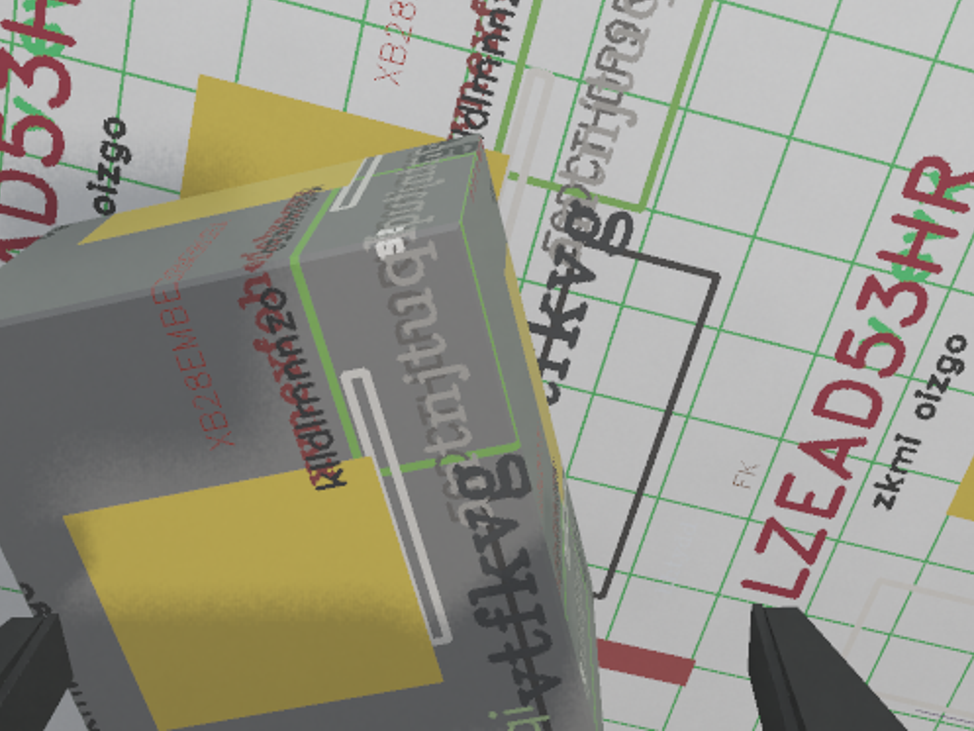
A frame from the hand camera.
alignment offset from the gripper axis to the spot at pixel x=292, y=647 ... 2.4 cm to the left / 4.1 cm down
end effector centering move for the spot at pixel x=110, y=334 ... 4.5 cm to the left / 1.1 cm up
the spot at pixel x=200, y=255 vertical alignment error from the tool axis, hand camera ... 1.8 cm up
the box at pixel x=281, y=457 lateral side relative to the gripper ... left
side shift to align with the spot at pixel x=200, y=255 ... 3.5 cm to the left
